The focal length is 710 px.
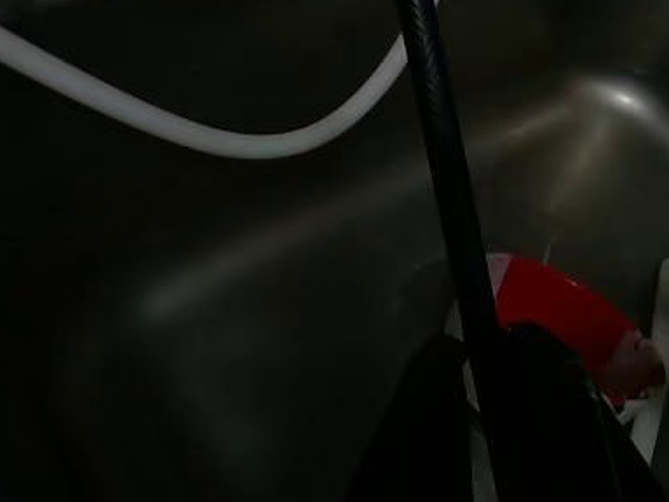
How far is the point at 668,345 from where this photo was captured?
0.417 metres

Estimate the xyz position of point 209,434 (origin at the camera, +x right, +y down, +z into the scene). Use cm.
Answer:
(-6.1, 9.1, 36.4)

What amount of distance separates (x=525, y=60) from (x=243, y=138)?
0.256 m

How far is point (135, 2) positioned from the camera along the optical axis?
279mm

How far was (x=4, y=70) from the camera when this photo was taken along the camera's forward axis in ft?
0.811

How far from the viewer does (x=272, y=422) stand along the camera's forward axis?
37.4 centimetres

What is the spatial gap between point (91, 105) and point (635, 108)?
40.7 cm

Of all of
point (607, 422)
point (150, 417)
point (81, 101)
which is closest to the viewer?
point (607, 422)

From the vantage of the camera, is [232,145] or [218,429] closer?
[232,145]

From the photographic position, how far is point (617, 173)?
50.0 centimetres

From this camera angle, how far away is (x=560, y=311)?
1.348 ft

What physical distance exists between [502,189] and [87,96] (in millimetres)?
301

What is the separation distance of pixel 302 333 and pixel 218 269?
58mm

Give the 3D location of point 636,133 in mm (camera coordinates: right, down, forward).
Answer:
(228, -89, 515)

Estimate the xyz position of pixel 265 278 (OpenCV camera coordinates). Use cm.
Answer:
(-3.7, 1.5, 40.8)

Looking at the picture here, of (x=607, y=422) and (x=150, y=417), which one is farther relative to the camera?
(x=150, y=417)

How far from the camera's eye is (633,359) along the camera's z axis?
388 millimetres

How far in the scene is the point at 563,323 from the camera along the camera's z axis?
0.407m

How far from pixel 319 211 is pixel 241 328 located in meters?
0.084

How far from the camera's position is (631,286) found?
17.89 inches

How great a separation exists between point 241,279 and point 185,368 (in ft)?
0.190

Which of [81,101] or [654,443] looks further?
[654,443]

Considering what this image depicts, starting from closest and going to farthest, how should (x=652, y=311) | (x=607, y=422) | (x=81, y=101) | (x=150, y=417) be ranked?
(x=607, y=422)
(x=81, y=101)
(x=150, y=417)
(x=652, y=311)
